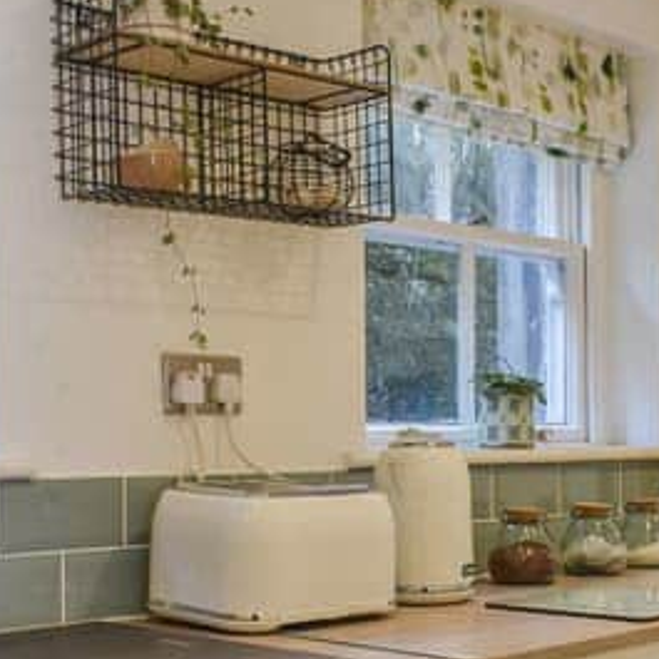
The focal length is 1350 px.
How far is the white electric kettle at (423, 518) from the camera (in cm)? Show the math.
Edges: (417, 433), (428, 605)
Real size ~ 29.0 cm
Apparent size = sqrt((428 - 417)**2 + (605 - 433)**2) = 172 px
Distance = focal length * real size / apparent size = 1350 * 29.0 / 172 = 227.6 cm
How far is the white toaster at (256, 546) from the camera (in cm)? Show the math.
Edges: (147, 557), (395, 562)
Real size ~ 36.4 cm
Apparent size = sqrt((395 - 147)**2 + (562 - 557)**2) = 248 px
Distance = focal length * real size / apparent size = 1350 * 36.4 / 248 = 198.1 cm
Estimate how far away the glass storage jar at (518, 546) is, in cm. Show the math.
Edges: (522, 506), (522, 585)
Real size ~ 15.1 cm
Apparent size = 585 - 506 = 79 px
Distance = focal length * real size / apparent size = 1350 * 15.1 / 79 = 258.0 cm
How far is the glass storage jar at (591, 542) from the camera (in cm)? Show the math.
Edges: (594, 501), (594, 575)
Real size ~ 15.1 cm
Apparent size = 575 - 501 = 74 px
Distance = focal length * real size / apparent size = 1350 * 15.1 / 74 = 275.5 cm
